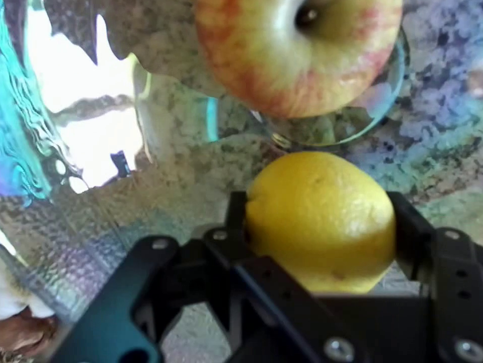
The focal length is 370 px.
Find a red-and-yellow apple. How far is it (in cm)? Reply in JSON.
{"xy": [287, 65], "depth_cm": 13.4}
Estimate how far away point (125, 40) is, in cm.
20.6
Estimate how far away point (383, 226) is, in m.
0.138
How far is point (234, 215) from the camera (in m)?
0.138
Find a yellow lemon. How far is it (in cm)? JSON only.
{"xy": [319, 237], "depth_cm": 13.0}
